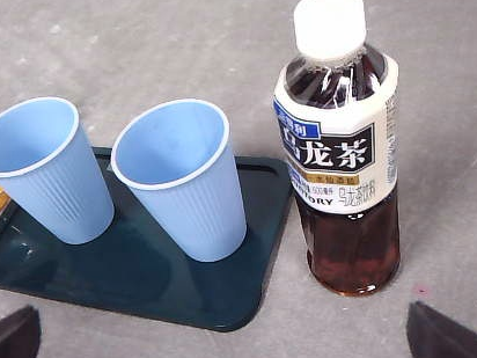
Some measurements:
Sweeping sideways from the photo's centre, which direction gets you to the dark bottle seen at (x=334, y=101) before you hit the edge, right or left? right
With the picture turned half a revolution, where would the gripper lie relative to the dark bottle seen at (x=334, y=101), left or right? right
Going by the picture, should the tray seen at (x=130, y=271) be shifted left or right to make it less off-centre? right
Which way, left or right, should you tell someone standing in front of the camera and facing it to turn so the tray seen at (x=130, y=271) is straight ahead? right
